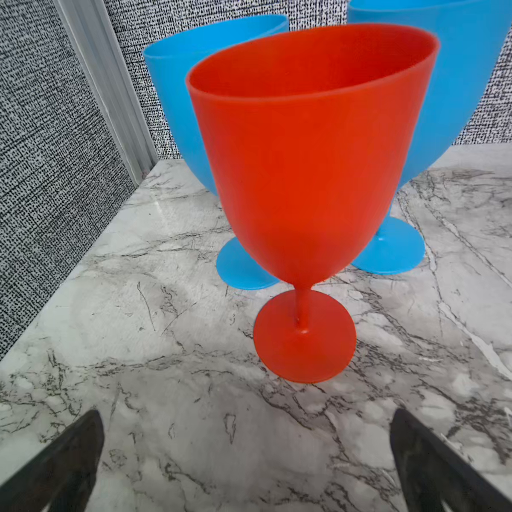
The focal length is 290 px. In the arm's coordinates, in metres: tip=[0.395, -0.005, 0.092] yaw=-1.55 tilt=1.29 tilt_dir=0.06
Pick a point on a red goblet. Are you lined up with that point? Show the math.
Red goblet: at (306, 100)
Where the gripper would land, going straight down: (262, 486)
Offset right in the picture ≈ 0.027 m
Offset up in the picture ≈ 0.045 m
Picture right, in the arm's axes = (cos(yaw), sin(yaw)) = (cos(-1.55), sin(-1.55)) = (0.021, -1.000)
Picture up, in the arm's axes = (-sin(yaw), cos(yaw)) = (1.000, 0.021)
Move = offset right * picture right + offset up * picture up = 0.027 * (0.021, -1.000) + 0.045 * (1.000, 0.021) = (0.046, -0.026) m
Target = tip + move = (0.395, -0.005) + (0.046, -0.026) = (0.441, -0.031) m
Length of the move = sqrt(0.046^2 + (-0.026)^2) = 0.053 m
Lined up (within 0.02 m)? 0.053 >= 0.02, so no
